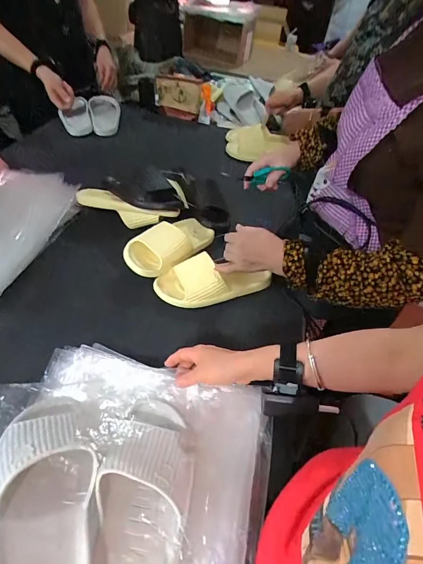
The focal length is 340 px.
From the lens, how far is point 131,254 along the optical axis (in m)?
0.70

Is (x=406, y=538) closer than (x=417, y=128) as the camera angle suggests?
Yes

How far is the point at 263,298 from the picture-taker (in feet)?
2.30

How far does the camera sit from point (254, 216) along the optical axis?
87.7 cm

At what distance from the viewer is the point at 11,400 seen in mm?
467

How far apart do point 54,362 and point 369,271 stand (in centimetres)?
50.9

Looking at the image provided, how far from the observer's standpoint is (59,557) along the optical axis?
0.33m

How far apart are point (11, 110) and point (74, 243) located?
111.4 centimetres

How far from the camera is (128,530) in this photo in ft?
1.26

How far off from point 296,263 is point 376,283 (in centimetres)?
12.6

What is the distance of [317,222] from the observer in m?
0.70

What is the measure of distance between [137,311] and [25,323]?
0.670 feet

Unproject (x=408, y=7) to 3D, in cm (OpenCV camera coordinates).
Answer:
(53.1, -74.2, 92.4)

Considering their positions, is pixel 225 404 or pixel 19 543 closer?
pixel 19 543

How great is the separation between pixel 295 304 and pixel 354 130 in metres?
0.34

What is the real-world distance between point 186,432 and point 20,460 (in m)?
0.20

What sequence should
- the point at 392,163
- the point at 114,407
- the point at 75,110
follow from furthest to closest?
the point at 75,110 > the point at 392,163 > the point at 114,407

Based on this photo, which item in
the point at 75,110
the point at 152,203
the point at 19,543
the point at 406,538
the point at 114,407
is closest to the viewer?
the point at 406,538

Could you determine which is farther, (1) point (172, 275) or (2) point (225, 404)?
(1) point (172, 275)

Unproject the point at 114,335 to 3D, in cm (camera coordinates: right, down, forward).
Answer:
(-19.2, 10.5, 67.6)

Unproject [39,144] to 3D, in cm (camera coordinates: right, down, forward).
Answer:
(-73.6, -58.8, 146.0)

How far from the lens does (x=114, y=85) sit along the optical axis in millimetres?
1438

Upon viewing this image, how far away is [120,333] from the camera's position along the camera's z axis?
677mm
